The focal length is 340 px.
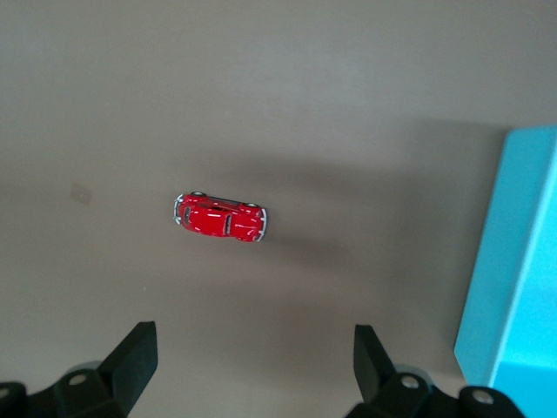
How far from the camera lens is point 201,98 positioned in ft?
1.307

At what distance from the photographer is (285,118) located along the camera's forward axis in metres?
0.395

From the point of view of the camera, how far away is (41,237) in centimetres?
46.2

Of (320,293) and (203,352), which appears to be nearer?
(320,293)

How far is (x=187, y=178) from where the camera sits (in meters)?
0.424

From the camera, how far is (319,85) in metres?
0.382

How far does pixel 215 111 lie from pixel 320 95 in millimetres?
125

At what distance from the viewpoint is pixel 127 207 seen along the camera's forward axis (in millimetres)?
441

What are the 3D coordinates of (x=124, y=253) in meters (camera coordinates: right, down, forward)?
(-0.214, 0.059, 0.458)

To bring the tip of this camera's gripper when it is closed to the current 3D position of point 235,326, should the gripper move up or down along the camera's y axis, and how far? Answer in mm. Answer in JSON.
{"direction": "down", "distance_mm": 103}

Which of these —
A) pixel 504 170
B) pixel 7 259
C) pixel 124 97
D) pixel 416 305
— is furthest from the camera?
pixel 7 259

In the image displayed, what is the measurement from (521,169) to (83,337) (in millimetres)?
607

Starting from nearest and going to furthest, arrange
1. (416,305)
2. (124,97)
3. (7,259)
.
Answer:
(124,97), (416,305), (7,259)

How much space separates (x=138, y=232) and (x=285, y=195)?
203 mm

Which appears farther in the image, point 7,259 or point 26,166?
point 7,259

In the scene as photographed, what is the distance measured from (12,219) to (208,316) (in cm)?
30.1

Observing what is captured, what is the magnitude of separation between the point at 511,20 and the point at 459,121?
10.9 cm

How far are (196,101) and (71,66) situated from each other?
0.518 ft

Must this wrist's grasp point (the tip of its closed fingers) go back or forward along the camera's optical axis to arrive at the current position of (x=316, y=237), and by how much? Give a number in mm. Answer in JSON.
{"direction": "forward", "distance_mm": 263}

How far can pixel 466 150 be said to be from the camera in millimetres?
384

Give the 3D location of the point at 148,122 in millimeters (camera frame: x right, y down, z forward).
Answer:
(-162, -108, 411)

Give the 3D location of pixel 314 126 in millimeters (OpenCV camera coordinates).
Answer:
(40, -98, 394)

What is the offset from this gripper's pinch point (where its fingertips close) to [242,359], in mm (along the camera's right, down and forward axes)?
(-44, 154, 317)

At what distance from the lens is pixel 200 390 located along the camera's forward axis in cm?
50.1

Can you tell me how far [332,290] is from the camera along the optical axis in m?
0.442

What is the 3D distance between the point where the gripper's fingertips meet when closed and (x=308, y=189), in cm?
26.7

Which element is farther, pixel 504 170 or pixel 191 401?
pixel 191 401
